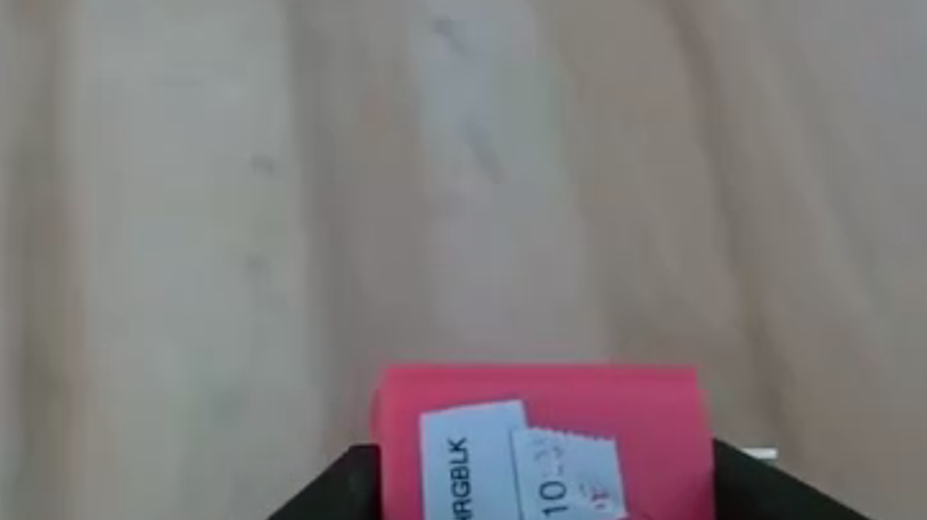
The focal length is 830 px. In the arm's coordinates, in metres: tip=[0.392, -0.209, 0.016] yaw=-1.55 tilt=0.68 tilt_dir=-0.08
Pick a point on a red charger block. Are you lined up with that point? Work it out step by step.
Red charger block: at (539, 503)
Going straight down, the gripper lands at: (534, 471)
Offset right in the image ≈ -0.002 m
Offset up in the image ≈ -0.007 m
Image right, in the arm's axes = (cos(yaw), sin(yaw)) = (cos(-1.55), sin(-1.55)) = (0.021, -1.000)
Image up, in the arm's axes = (-sin(yaw), cos(yaw)) = (1.000, 0.021)
Move = offset right × image right + offset up × image up = -0.002 × (0.021, -1.000) + (-0.007) × (1.000, 0.021) = (-0.007, 0.002) m
Target = tip + move = (0.392, -0.209) + (-0.007, 0.002) = (0.385, -0.207) m
Distance to move = √((-0.007)² + 0.002²) = 0.007 m
Lined up (within 0.02 m)? 0.007 < 0.02, so yes
